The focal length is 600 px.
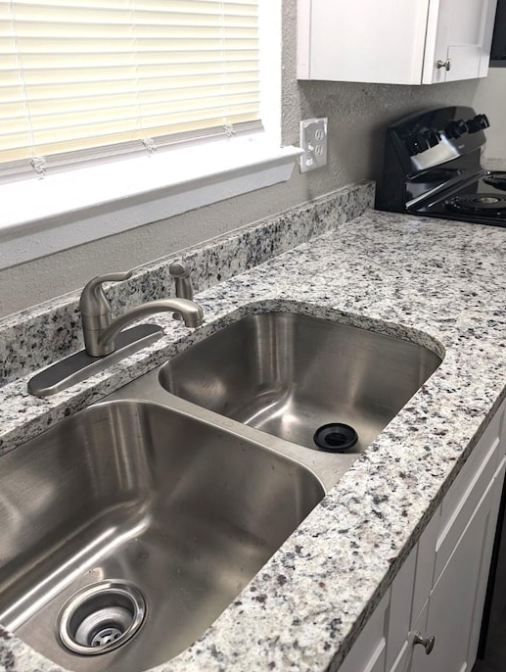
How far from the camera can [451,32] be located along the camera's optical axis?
1.30m

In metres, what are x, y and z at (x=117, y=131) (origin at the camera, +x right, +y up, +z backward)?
(-0.25, 0.38, -1.11)

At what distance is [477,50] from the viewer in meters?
1.46

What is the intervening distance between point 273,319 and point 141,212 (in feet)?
1.15

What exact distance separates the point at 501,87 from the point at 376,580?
2.87 metres

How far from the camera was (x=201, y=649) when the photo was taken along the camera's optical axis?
0.55 m

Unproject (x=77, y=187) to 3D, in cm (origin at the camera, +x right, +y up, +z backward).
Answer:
(-30, 26, -105)

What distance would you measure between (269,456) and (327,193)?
0.98 meters

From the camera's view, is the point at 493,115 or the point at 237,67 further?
the point at 493,115

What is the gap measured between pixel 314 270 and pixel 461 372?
0.52m

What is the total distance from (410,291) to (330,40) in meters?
0.61

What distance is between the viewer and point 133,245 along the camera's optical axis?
3.82ft

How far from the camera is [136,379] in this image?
3.42 ft

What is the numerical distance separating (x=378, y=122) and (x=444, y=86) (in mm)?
600

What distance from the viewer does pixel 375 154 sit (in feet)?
5.96

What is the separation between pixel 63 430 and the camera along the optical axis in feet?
3.08

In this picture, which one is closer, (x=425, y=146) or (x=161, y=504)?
(x=161, y=504)

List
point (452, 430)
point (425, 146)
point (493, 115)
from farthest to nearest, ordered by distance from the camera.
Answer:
point (493, 115) > point (425, 146) > point (452, 430)

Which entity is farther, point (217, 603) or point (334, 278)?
point (334, 278)

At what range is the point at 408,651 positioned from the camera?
890 millimetres

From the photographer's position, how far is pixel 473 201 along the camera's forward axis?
183 centimetres

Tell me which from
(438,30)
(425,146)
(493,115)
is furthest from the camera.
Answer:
(493,115)

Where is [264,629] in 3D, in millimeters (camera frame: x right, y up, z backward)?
(11, -269, -569)
